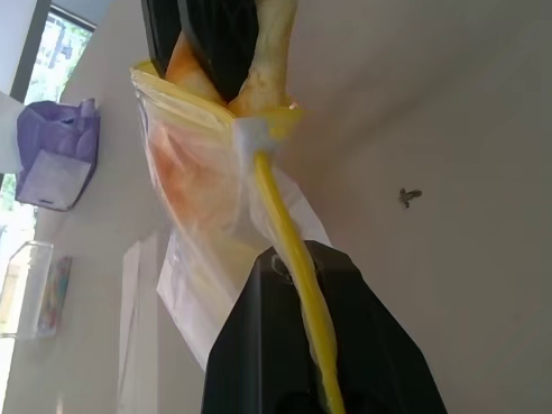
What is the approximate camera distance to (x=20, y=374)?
0.508m

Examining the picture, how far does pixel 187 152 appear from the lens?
13.3 cm

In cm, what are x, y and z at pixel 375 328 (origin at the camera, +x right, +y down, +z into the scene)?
(1.5, 1.8, 6.7)

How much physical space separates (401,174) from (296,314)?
9.4 centimetres

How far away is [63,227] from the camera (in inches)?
21.17

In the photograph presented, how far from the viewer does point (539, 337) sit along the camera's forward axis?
0.105 meters

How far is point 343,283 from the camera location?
73mm

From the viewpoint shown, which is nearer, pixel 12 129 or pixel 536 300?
pixel 536 300

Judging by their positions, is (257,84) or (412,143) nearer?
(257,84)

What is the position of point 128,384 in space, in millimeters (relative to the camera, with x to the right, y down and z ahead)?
(-95, 115, 278)

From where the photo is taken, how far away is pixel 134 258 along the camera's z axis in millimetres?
327

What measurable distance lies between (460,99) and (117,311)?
27.9 cm

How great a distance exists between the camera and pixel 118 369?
0.969ft

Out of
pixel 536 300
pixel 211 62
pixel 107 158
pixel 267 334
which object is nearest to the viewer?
pixel 267 334

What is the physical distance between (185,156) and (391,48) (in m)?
0.090

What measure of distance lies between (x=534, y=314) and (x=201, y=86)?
0.105m

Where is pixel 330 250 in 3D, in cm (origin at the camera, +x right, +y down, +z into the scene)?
(1.0, 0.8, 8.1)

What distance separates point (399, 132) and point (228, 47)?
65 millimetres

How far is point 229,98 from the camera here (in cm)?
12.9

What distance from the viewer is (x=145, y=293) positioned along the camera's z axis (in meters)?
0.294

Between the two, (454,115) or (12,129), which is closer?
(454,115)

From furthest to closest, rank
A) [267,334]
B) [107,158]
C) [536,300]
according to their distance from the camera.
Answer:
[107,158]
[536,300]
[267,334]
